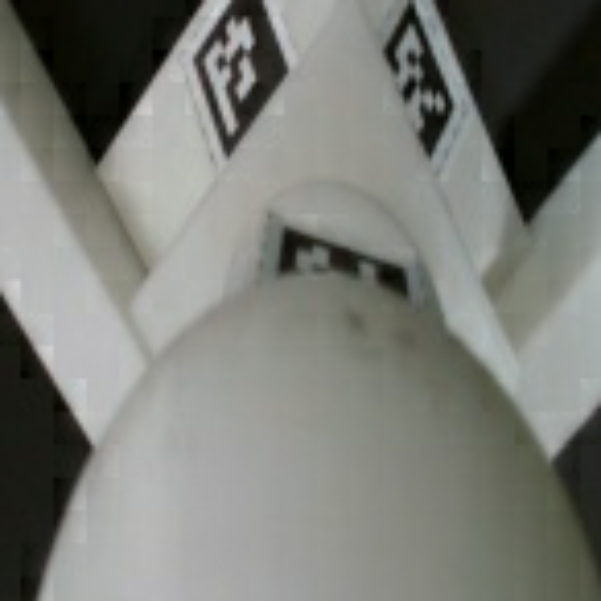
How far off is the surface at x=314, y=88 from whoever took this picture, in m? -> The z-distance from the camera to the surface at x=314, y=88 is 0.118 metres.
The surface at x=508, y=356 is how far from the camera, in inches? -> Seen from the camera, the surface at x=508, y=356 lies at a depth of 5.1 inches.
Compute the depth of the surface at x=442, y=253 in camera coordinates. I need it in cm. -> Along the camera's viewing axis, the surface at x=442, y=253 is 12.4 centimetres out.
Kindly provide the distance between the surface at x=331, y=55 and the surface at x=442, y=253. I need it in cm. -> The distance of the surface at x=331, y=55 from the surface at x=442, y=253 is about 3.0 centimetres.
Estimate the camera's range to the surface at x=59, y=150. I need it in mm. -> In this image, the depth of the surface at x=59, y=150 is roughly 162 millimetres.
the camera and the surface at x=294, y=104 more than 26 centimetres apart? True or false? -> False
